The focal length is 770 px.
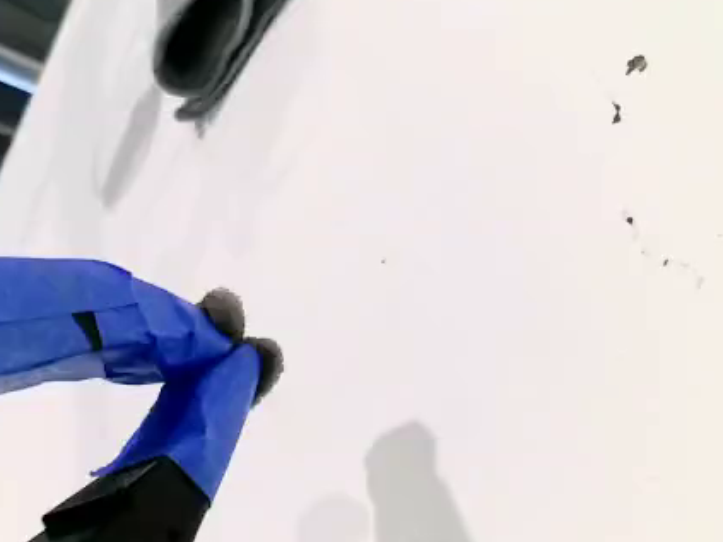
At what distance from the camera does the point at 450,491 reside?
12.0cm

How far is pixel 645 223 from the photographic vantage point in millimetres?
108

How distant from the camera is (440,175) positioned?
0.145 meters

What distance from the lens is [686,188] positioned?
0.105m

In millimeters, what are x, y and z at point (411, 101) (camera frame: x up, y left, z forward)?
(35, -10, 160)

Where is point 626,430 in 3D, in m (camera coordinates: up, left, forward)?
(-0.020, -0.034, 0.101)

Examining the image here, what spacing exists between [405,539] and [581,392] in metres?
0.039

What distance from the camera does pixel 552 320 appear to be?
0.377 feet

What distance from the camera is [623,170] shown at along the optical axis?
0.114 metres

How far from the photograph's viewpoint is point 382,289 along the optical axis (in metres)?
0.148

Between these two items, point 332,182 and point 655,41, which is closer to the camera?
point 655,41

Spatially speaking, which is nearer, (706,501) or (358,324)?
(706,501)

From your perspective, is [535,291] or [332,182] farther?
[332,182]

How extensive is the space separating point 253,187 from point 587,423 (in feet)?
0.405

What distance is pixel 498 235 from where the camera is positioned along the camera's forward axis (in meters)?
0.129

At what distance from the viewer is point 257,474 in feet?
0.530

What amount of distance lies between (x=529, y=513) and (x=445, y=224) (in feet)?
0.174

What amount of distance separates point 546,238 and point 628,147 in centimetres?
1.7

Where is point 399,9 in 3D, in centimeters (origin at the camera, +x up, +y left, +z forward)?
(5.9, -0.8, 17.6)

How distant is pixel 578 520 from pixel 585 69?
6.8cm

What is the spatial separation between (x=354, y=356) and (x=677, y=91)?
72mm
